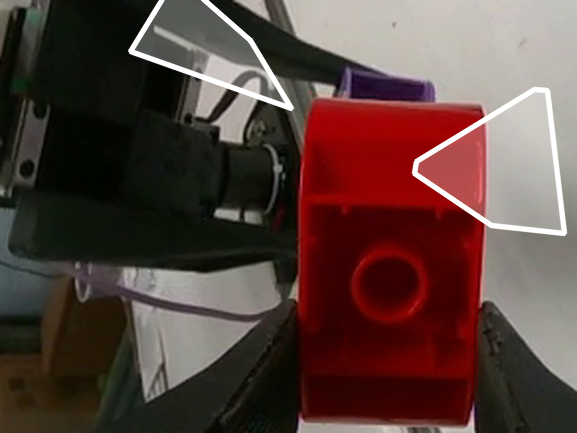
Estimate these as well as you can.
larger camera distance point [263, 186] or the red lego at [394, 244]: Point [263, 186].
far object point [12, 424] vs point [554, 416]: Point [12, 424].
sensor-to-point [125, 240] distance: 27.7 cm.
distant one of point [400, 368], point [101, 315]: Point [101, 315].
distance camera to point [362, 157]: 13.3 cm.
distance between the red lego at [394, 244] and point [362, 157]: 1.6 cm.
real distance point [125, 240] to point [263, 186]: 43.5 cm.
